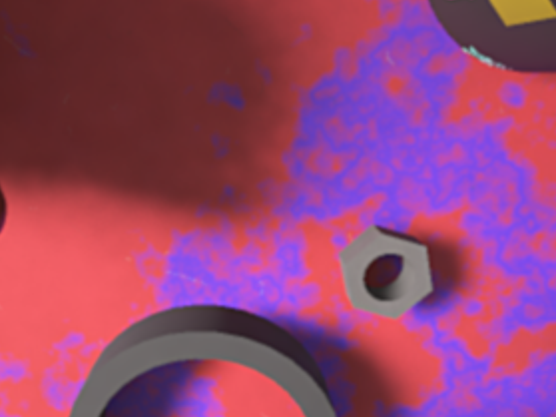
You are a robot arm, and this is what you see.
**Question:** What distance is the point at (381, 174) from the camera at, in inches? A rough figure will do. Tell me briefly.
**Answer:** The estimated depth of the point at (381, 174) from the camera is 8 in.

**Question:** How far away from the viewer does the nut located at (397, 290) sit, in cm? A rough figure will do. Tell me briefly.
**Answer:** The distance from the camera to the nut located at (397, 290) is 20 cm.

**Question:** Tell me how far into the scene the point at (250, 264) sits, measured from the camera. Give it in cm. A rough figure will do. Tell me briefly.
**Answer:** The point at (250, 264) sits 20 cm from the camera.

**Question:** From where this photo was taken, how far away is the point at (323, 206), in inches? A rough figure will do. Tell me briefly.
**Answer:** The point at (323, 206) has a depth from the camera of 8 in.

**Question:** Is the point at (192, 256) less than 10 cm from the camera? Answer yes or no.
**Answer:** no

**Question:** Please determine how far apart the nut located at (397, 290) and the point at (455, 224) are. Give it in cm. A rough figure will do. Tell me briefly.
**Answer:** As the crow flies, the nut located at (397, 290) to the point at (455, 224) is 3 cm.

